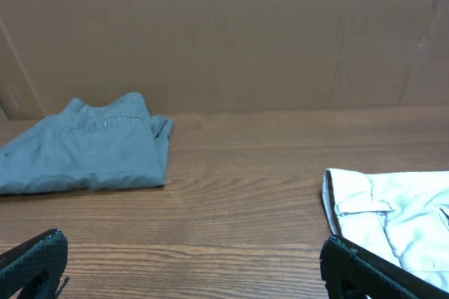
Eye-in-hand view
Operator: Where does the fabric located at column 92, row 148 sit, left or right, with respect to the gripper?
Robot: left
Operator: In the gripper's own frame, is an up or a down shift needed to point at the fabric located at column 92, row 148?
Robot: down
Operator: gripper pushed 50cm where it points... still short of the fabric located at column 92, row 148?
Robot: no
